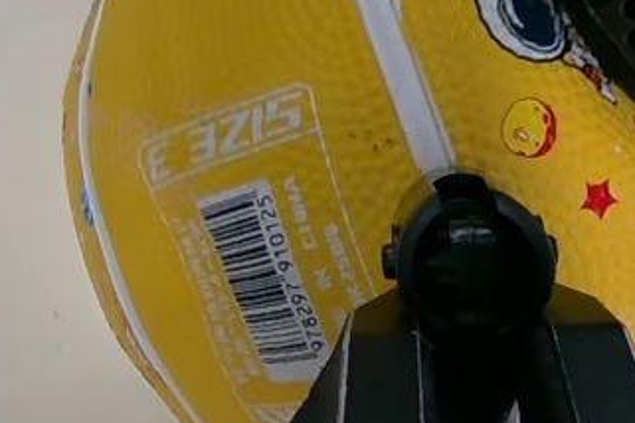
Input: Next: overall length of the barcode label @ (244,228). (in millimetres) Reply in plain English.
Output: End to end, the barcode label @ (244,228) spans about 28 millimetres.
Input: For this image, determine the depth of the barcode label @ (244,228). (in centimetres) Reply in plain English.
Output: The barcode label @ (244,228) is at a depth of 10.6 centimetres.
